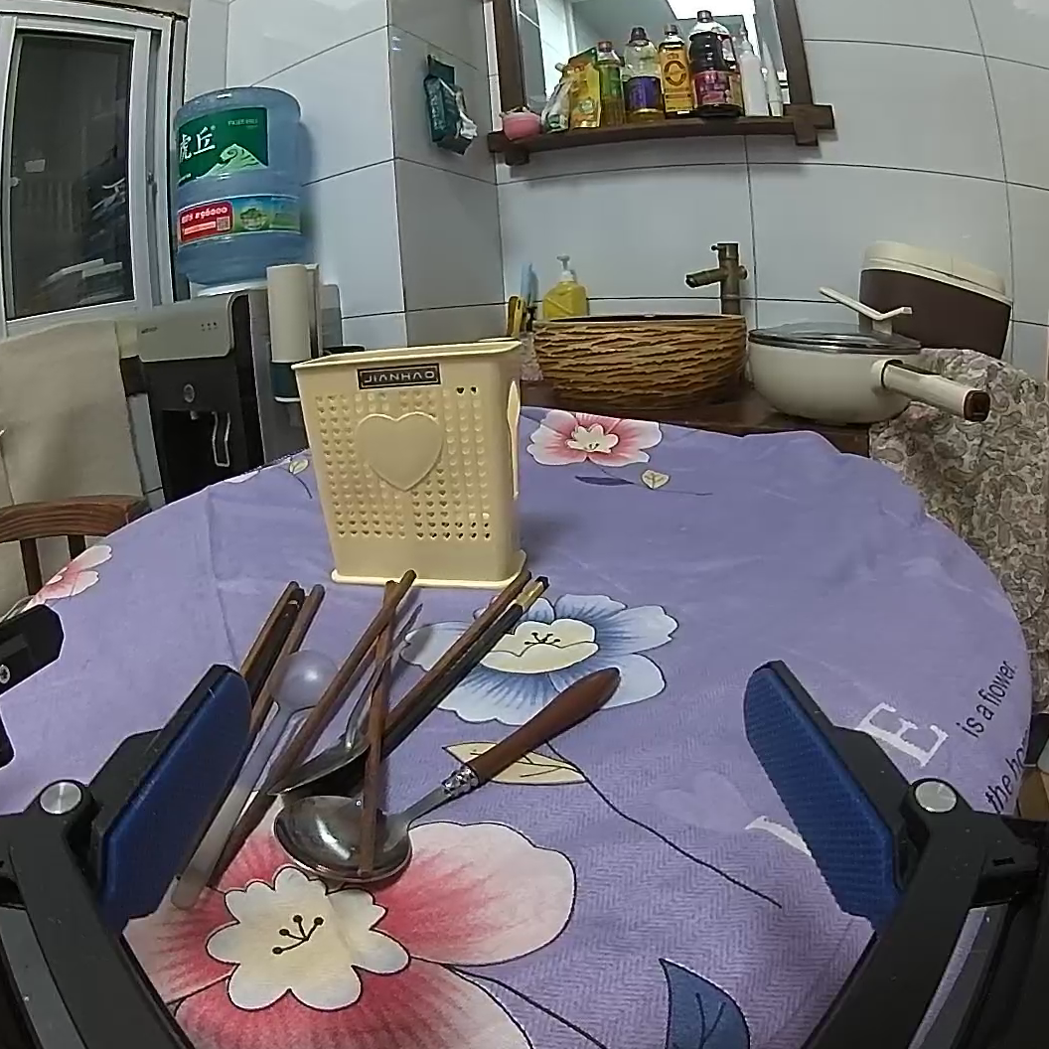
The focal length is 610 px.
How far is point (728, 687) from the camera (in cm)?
26.1
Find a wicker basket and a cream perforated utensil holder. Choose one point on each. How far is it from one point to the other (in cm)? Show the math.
Wicker basket: at (602, 362), depth ≈ 92.8 cm
Cream perforated utensil holder: at (408, 429), depth ≈ 37.3 cm
Difference in the image plane ≈ 27.4 cm
Depth difference = 92.8 - 37.3 = 55.5 cm
Straight-line distance = √(difference in the image plane² + depth difference²) = √(27.4² + 55.5²) = 61.9 cm
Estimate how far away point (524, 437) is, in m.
0.76
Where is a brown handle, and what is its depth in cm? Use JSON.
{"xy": [569, 707], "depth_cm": 26.0}
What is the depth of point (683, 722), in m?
0.24
